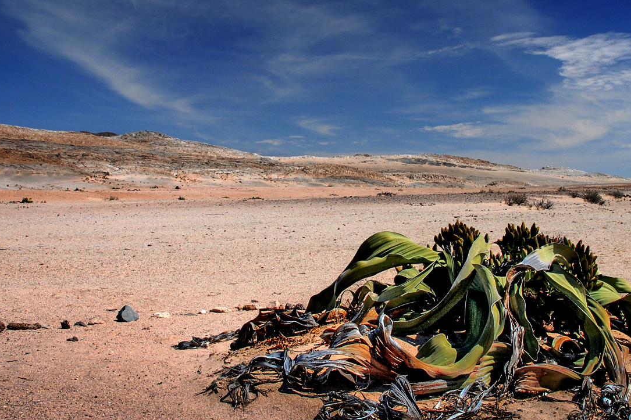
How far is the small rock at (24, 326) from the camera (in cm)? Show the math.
Endpoints: (6, 326), (42, 326)
Actual span ≈ 33.0 cm
Apparent span = 42 - 6 = 36 px
Focal length ≈ 470 px
Depth = focal length × actual span / apparent span = 470 × 33.0 / 36 = 430.8 cm
